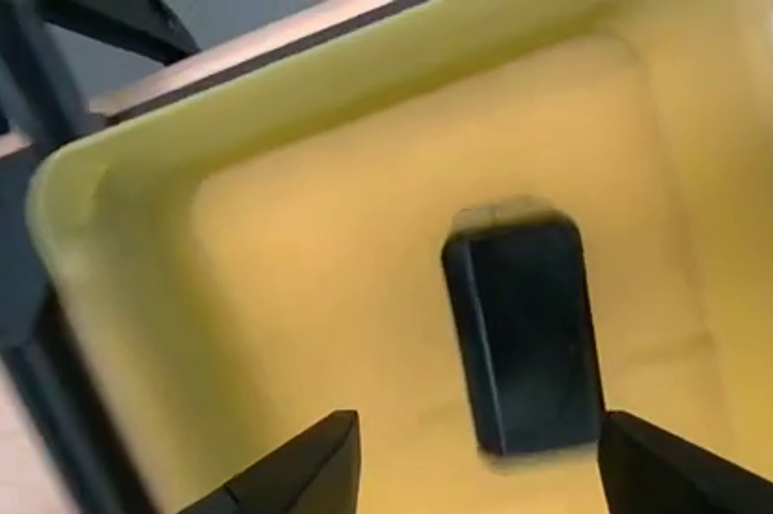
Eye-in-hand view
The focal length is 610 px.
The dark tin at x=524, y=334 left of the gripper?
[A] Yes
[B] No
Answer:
[B] No
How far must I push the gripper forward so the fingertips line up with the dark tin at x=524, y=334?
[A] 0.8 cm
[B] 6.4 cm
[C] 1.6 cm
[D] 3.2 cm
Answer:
[D] 3.2 cm
